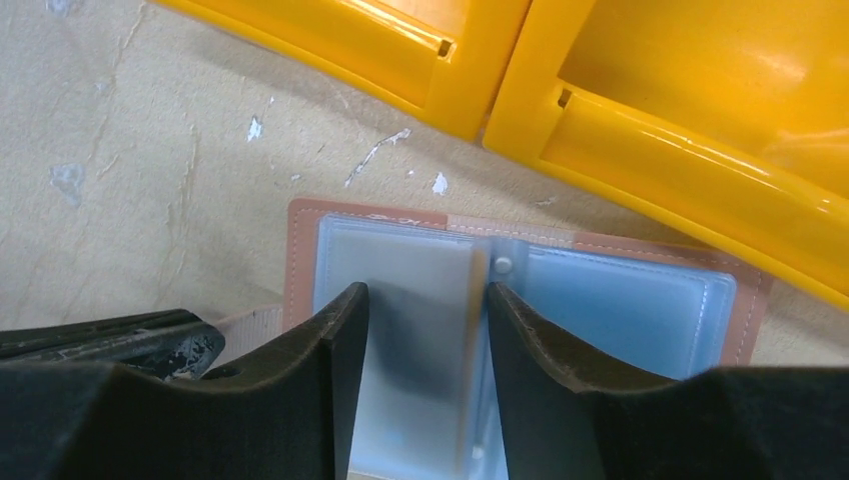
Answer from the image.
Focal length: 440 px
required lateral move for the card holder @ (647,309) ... right
